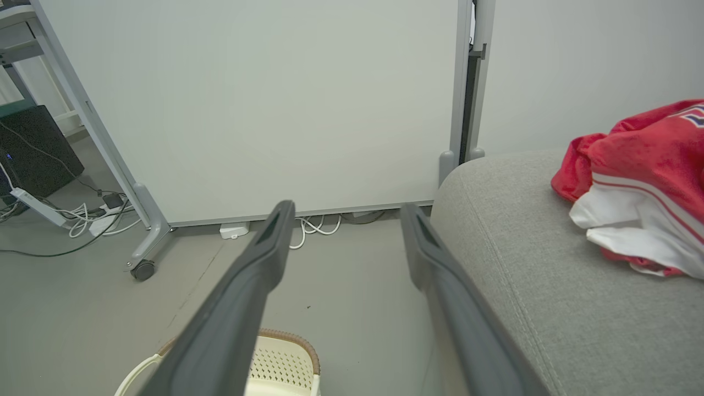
How far apart, point to point, are the surface at column 503, row 152 and the surface at column 92, row 292? In m, please. The distance is about 1.284 meters.
If I'm looking through this camera, how far away is the surface at column 92, row 292? In m, please. That's 0.785 meters.
The surface at column 503, row 152 is how far from the camera? In m, please. Looks like 0.731 meters.
Straight-line distance, the surface at column 534, row 75 to the surface at column 329, row 269? In m, please. About 0.710 meters.
The surface at column 201, row 245 — depth? In m, please. It's about 0.906 meters away.
Estimate how far the surface at column 399, row 164 lies from the surface at column 315, row 284 in the physical scene. In m, please. Somewhere around 0.404 meters.
